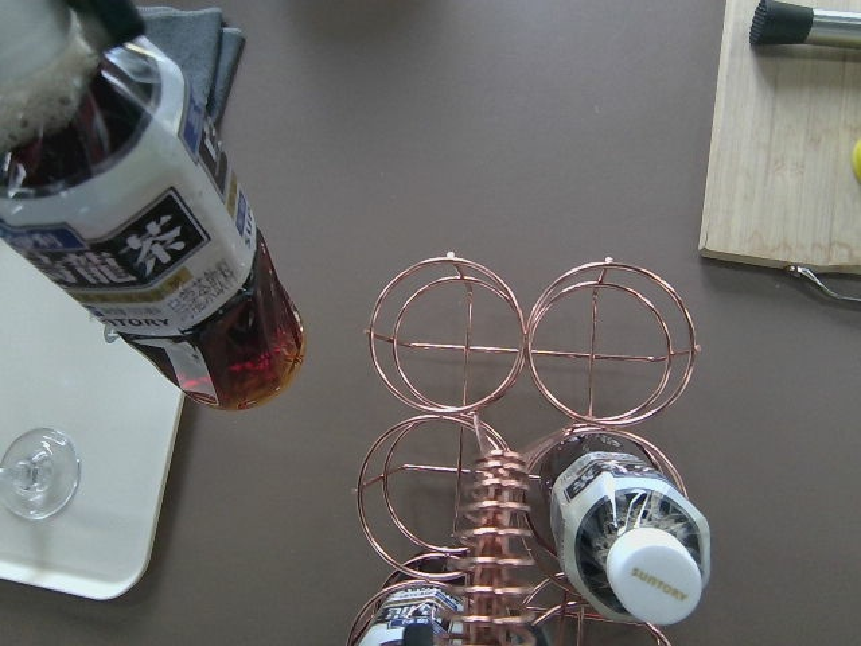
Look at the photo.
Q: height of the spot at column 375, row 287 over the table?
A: Its height is 0.0 cm.
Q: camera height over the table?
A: It's 46.7 cm up.
